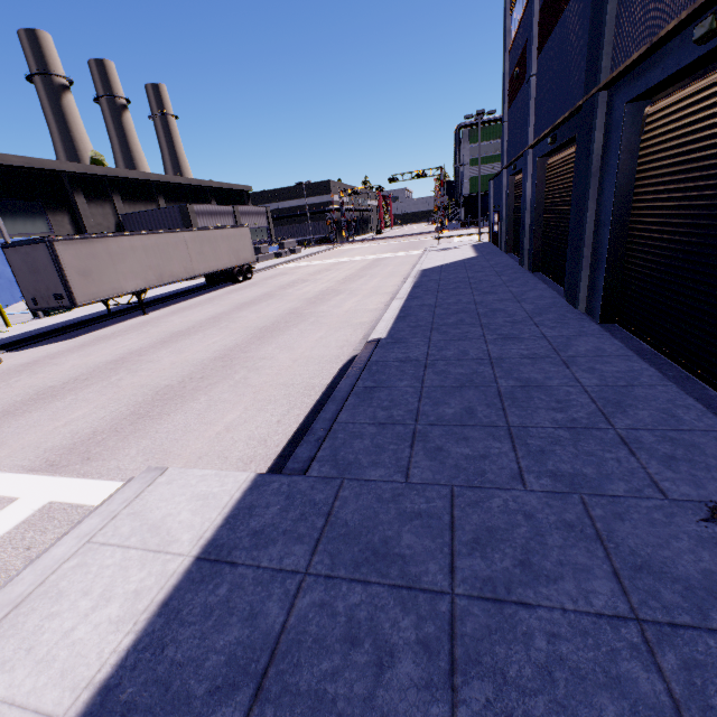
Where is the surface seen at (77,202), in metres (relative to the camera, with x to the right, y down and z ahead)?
(-24.82, -13.82, 31.70)

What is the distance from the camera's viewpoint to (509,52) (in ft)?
65.8

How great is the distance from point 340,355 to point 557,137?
10124mm

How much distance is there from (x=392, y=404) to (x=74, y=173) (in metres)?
40.0

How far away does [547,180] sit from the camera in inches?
558

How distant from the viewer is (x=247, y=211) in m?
43.8

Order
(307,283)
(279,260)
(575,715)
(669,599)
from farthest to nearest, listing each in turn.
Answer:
(279,260) > (307,283) > (669,599) > (575,715)

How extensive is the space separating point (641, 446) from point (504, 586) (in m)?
2.65

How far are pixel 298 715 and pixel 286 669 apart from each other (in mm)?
285

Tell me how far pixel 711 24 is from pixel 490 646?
7.34 m

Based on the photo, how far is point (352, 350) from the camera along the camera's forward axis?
945 cm

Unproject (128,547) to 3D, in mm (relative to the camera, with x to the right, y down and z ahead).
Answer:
(-2362, 1937, 3678)

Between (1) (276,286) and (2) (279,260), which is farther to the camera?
(2) (279,260)

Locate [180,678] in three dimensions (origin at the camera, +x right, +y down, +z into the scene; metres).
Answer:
(-1.24, 2.23, 2.50)

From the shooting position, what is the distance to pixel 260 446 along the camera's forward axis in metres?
5.64

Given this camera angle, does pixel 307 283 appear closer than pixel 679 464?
No

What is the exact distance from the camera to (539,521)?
337cm

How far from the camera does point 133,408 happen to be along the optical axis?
24.9ft

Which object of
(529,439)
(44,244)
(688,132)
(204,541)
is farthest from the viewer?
(44,244)

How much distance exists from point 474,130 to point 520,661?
228ft

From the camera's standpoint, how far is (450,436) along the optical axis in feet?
15.8

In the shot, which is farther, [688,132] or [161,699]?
[688,132]

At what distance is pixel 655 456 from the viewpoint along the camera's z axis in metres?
4.00
